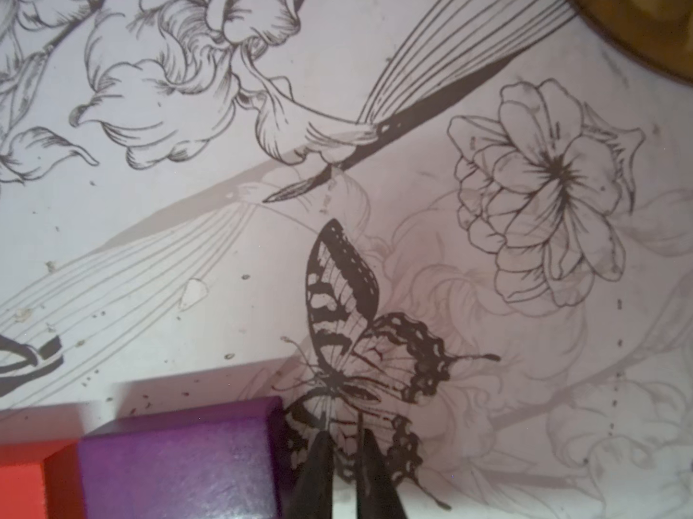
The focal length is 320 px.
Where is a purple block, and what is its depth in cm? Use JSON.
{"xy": [180, 461], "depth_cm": 9.3}
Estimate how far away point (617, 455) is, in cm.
9.6
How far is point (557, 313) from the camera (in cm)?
9.8
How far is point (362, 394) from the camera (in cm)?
10.3
